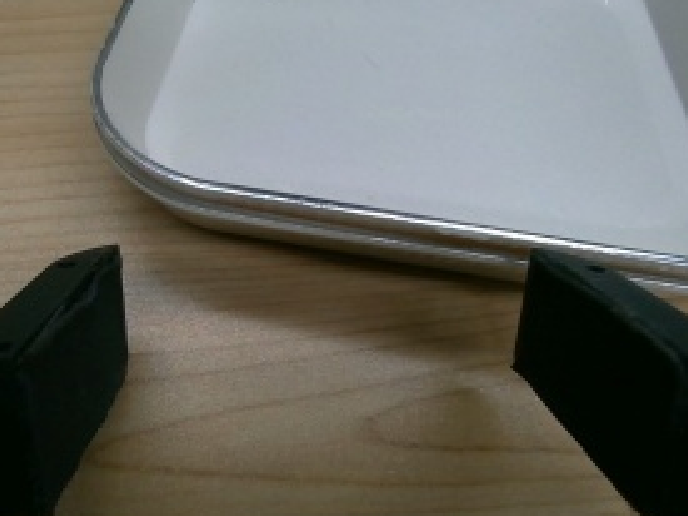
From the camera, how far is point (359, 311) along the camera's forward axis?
117mm

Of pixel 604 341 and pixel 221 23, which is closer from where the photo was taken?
pixel 604 341

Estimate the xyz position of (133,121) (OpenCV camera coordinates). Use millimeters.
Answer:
(-49, -32, 120)

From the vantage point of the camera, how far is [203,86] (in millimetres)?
135

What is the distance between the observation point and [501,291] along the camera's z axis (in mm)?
126

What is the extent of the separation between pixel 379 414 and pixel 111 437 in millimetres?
50

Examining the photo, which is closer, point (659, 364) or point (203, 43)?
point (659, 364)

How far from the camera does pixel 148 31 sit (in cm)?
12.8

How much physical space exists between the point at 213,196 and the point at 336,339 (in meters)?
0.038

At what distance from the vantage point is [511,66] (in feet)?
0.527

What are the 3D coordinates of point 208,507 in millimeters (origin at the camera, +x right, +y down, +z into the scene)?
(-23, 43, 91)

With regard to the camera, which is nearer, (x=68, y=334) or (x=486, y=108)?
(x=68, y=334)

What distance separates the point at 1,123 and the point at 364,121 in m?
0.091

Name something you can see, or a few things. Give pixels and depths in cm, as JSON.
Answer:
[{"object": "white square tray", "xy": [441, 86], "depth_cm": 15.1}]

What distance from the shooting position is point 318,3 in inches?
6.29

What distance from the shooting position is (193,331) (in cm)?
10.7

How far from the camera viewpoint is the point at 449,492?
10.1 cm
